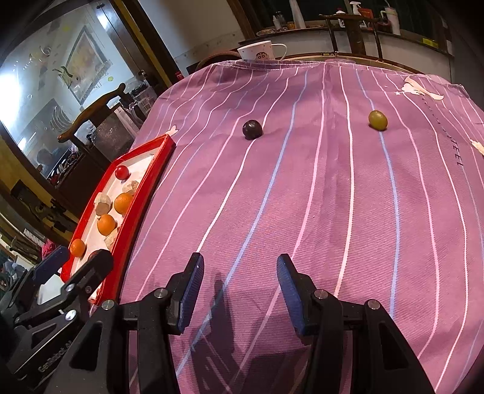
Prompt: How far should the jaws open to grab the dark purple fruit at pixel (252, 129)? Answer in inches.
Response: 1.1

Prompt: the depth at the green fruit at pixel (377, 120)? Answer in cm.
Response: 16.5

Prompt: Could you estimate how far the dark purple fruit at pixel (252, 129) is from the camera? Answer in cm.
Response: 23.4

